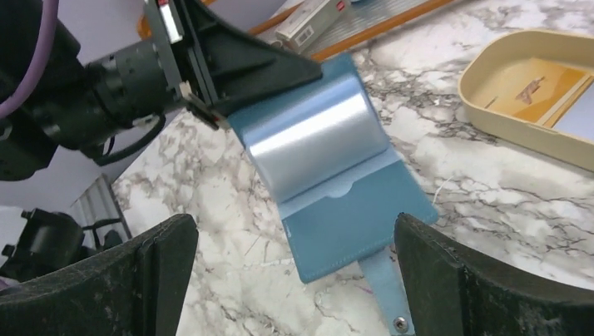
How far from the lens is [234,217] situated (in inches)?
18.60

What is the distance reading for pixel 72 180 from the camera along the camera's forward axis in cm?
72.0

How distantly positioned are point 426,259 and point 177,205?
0.50 meters

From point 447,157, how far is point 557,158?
0.09 m

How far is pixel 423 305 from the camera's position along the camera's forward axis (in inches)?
4.34

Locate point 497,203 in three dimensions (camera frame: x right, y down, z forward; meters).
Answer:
(0.175, 0.031, 0.308)

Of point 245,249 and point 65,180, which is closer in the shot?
point 245,249

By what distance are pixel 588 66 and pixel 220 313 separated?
0.44m

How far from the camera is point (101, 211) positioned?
0.66 m

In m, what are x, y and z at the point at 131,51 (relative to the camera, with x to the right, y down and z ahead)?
(-0.118, -0.083, 0.260)

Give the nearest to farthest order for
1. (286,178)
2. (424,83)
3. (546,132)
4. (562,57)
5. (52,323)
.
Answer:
(52,323), (286,178), (546,132), (562,57), (424,83)

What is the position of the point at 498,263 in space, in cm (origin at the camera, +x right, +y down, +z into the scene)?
(5.1, 2.4, 8.9)

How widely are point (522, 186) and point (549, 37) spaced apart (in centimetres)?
14.5

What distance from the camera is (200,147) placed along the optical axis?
609 millimetres

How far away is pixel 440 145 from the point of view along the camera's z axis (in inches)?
14.56

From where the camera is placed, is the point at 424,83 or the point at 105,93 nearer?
the point at 105,93

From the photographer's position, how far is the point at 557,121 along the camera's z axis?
30.7cm

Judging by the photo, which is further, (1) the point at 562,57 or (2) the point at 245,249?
(2) the point at 245,249

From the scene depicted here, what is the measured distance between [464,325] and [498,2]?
0.48m

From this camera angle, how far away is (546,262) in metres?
0.27

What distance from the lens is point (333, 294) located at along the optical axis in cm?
34.2

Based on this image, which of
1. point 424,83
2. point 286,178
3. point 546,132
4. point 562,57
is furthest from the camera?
point 424,83

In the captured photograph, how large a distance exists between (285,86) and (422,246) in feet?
0.59
